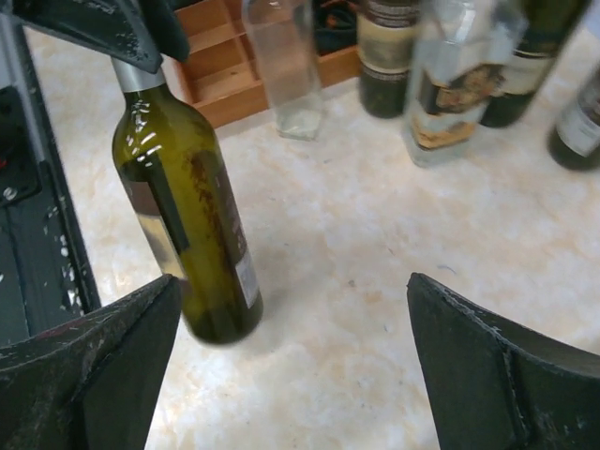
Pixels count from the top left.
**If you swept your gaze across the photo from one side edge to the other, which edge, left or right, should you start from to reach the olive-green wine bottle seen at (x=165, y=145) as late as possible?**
right

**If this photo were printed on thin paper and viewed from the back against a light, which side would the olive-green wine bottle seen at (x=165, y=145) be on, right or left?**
right

